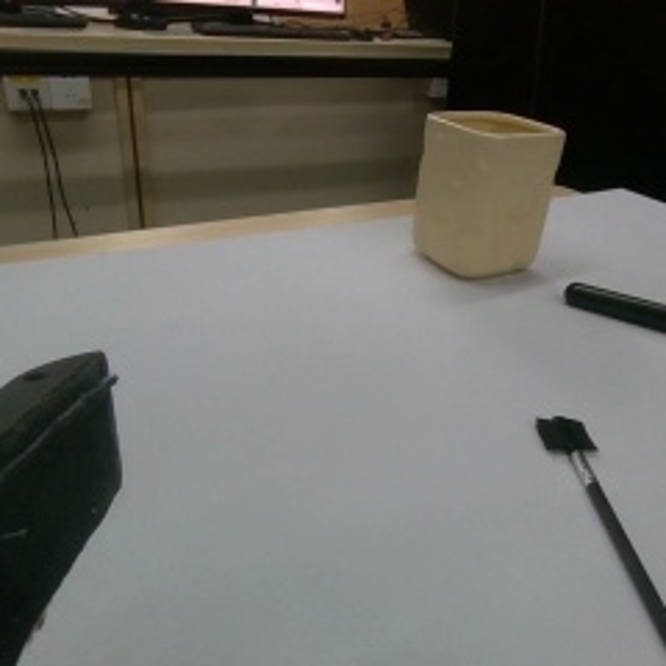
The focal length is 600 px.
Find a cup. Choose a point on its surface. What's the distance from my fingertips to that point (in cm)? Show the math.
Where the fingertips would meet: pixel (396, 373), depth ≈ 11.4 cm
Cup: pixel (492, 151), depth ≈ 40.3 cm
Ahead = object depth − fingertip depth = 40.3 − 11.4 = 28.9 cm
Right of the fingertips ≈ 8.9 cm
Down from the fingertips ≈ -13.0 cm
Total distance = √(ahead² + right² + down²) = √(28.9² + 8.9² + (-13.0)²) = 32.9 cm
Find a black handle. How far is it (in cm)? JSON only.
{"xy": [653, 314], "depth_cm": 40.2}
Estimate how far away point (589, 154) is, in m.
1.252
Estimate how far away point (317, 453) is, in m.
0.276
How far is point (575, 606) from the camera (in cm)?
21.4
